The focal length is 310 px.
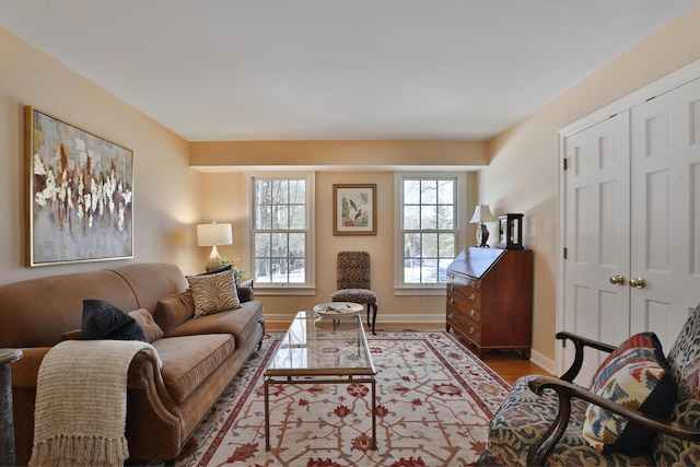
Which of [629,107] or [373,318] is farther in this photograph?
[373,318]

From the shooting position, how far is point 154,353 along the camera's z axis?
1639 mm

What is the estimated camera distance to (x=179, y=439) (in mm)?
1647

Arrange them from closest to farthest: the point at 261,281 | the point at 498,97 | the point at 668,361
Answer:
the point at 668,361 → the point at 498,97 → the point at 261,281

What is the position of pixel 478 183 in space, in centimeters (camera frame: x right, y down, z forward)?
(184, -72, 448)

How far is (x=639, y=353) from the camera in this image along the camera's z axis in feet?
4.18

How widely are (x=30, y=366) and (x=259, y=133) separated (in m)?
3.02

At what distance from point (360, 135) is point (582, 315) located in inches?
115

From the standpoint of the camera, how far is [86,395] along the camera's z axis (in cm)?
146

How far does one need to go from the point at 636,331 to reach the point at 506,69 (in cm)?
202

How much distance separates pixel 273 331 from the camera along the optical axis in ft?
13.3

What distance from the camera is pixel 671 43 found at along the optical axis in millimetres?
1858

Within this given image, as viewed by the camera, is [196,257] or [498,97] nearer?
[498,97]

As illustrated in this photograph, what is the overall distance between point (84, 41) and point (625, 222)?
3742 mm

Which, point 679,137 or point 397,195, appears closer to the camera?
point 679,137

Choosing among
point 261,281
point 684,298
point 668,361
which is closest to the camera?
point 668,361

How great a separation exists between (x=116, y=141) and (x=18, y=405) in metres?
2.13

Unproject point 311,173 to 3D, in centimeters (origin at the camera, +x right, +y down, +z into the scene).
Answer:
(-55, -86, 448)

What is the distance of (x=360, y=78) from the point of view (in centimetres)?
246

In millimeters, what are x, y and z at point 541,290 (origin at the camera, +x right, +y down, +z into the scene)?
(1848, 548, 3018)

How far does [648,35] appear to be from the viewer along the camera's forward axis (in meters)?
1.97

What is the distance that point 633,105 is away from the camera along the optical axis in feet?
6.77

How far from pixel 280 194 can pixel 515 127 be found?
10.2 ft
